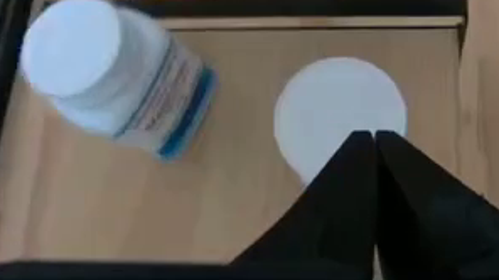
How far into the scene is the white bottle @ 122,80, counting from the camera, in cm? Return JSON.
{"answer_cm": 19.3}
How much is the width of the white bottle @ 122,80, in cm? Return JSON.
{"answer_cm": 4.7}
